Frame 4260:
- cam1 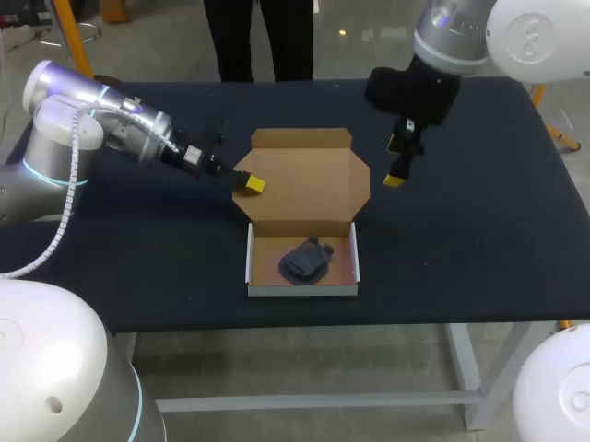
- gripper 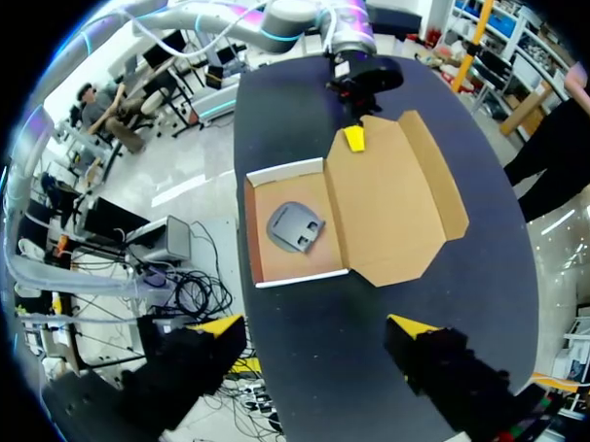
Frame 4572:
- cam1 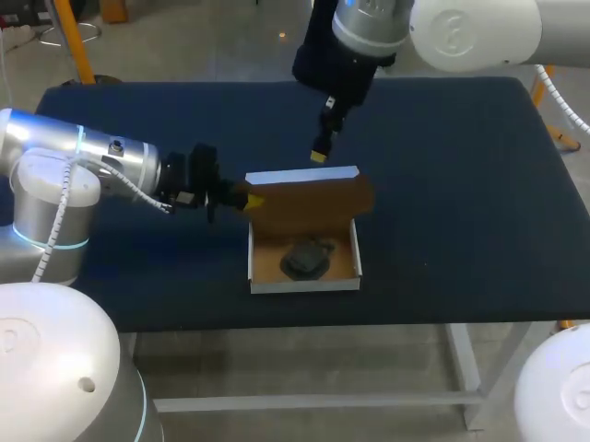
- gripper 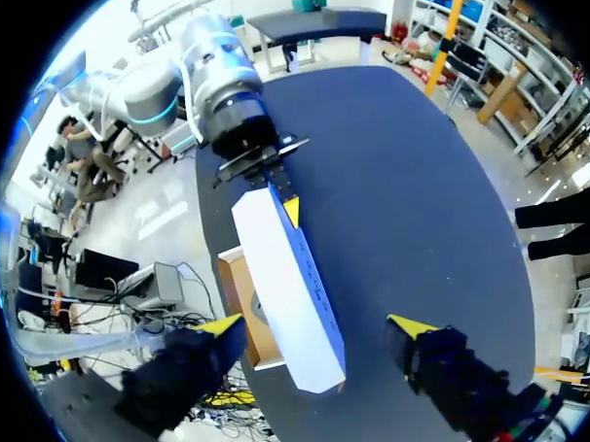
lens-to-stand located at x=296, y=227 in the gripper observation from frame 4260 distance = 33.6cm
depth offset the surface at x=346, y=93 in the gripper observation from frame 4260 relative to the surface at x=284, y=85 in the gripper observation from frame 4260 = -24.0cm
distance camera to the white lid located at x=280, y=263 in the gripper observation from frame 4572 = 17.3cm
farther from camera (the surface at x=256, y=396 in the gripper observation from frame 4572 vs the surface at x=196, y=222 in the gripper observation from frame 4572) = The surface at x=196, y=222 in the gripper observation from frame 4572
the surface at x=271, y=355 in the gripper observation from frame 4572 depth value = 29.6cm
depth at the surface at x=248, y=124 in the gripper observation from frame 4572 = 17.5cm
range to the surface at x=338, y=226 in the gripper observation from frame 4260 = 32.4cm
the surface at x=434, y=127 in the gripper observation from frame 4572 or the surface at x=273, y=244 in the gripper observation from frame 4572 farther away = The surface at x=434, y=127 in the gripper observation from frame 4572
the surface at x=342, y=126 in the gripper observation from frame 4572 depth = 44.1cm
